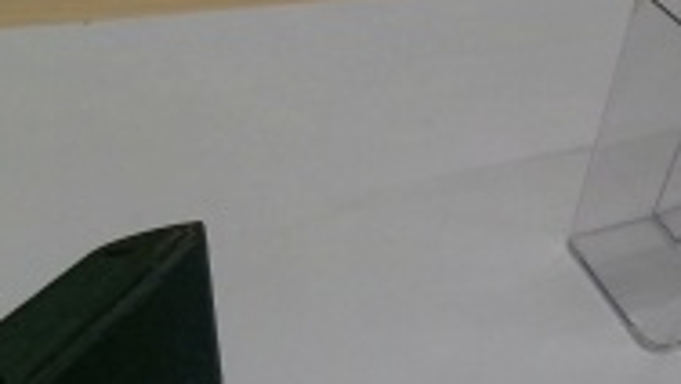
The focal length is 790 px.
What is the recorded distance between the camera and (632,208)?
0.24 meters

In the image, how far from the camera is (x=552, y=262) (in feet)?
0.90

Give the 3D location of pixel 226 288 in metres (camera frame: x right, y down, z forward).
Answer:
(-0.035, 0.031, 0.264)

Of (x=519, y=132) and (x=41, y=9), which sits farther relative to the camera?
(x=41, y=9)

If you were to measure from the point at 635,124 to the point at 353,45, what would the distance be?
180 millimetres

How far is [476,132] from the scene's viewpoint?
13.08 inches

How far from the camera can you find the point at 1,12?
1.407 ft

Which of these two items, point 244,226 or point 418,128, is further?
point 418,128

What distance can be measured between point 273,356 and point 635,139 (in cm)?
12.8

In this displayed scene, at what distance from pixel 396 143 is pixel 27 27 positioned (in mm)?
174

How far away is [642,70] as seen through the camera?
219mm

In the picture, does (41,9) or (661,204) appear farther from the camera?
(41,9)

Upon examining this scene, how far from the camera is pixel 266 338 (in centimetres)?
24.8

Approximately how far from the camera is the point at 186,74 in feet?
1.17

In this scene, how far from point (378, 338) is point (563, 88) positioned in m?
0.17

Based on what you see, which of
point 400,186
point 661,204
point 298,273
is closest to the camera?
point 661,204

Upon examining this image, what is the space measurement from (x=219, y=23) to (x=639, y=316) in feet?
0.80

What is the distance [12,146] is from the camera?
318 millimetres

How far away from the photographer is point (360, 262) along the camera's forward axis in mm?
273

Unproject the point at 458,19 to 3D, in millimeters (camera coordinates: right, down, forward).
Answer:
(61, -88, 403)

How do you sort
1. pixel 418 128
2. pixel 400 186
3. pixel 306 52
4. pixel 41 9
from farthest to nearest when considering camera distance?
1. pixel 41 9
2. pixel 306 52
3. pixel 418 128
4. pixel 400 186

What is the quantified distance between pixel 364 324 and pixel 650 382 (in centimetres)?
9.3

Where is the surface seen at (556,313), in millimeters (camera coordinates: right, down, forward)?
(72, 41, 255)
